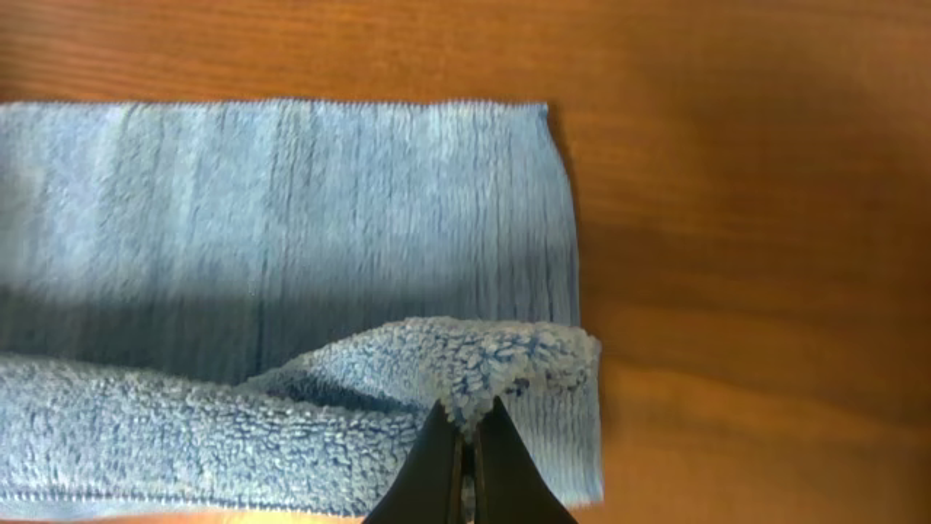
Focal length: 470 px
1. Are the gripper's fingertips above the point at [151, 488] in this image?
Yes
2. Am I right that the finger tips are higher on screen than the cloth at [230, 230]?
No
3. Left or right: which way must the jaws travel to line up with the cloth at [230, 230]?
Left
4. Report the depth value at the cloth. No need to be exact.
208 mm
